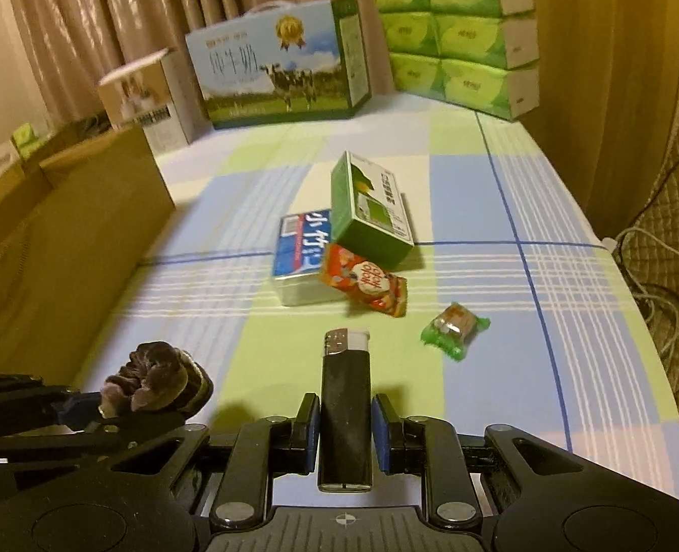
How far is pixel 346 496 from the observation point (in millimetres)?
172

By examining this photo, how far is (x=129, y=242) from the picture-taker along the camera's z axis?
36.3 centimetres

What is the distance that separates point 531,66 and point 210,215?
1.676 feet

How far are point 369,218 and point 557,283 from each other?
0.159 metres

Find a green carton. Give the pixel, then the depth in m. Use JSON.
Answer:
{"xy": [372, 211], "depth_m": 0.290}

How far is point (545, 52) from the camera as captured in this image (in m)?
0.528

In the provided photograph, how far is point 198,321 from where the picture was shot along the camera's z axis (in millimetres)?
299

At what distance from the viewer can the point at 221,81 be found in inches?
22.61

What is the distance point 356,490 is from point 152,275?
32.6 centimetres

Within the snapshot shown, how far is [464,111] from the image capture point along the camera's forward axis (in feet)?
1.769

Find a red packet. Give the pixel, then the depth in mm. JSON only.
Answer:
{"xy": [372, 281], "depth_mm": 267}

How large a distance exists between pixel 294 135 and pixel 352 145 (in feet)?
0.370

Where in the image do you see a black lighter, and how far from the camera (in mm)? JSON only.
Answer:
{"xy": [346, 407], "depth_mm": 134}

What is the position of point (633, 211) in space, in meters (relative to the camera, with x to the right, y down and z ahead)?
(0.732, -0.183, 0.724)

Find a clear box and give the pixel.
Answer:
[298,256]

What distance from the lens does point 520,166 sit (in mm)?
398

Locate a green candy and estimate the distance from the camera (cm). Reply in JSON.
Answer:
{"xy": [455, 329], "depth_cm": 23.5}

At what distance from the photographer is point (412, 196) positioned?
37.9 centimetres

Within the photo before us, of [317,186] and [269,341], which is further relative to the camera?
[317,186]

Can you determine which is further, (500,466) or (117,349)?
(117,349)

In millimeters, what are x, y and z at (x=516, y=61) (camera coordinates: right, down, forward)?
(250, -316, 437)

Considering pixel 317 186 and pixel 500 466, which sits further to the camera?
pixel 317 186
